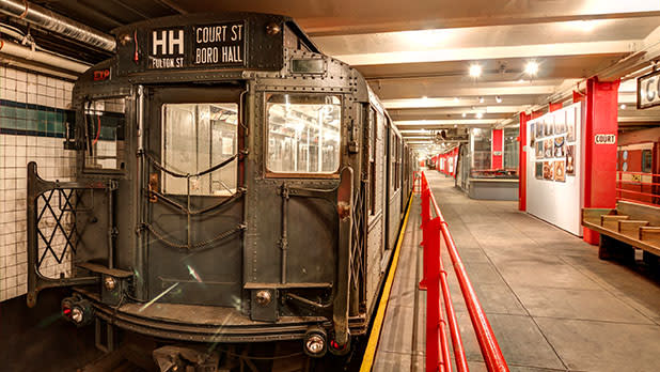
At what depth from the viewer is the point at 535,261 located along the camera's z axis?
722 cm

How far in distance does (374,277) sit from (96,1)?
15.5 feet

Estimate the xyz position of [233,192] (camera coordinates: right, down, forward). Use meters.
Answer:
(-0.96, 0.07, 3.67)

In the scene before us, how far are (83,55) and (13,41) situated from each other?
1.04m

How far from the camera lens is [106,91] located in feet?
12.3

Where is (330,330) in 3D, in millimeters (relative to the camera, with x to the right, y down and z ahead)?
(5, 1274, 3271)

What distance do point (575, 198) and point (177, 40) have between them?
996 cm

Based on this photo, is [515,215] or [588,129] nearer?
[588,129]

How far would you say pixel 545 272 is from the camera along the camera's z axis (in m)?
6.55

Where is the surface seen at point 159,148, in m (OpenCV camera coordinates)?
(-1.69, -0.38, 3.68)

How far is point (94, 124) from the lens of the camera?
156 inches

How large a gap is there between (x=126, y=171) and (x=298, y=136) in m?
1.75

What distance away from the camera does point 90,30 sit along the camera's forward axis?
431cm

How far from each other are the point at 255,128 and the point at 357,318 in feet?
6.58

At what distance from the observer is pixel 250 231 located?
346 cm

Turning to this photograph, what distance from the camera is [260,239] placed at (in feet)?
11.4

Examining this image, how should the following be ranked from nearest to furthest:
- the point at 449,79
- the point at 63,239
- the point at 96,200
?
the point at 96,200
the point at 63,239
the point at 449,79

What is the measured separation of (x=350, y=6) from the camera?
535 cm

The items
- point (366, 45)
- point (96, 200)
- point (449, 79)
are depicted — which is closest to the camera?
point (96, 200)

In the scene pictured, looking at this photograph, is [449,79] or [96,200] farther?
[449,79]

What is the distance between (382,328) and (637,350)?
263 cm

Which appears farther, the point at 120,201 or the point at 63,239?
the point at 63,239

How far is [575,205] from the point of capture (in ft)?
31.3
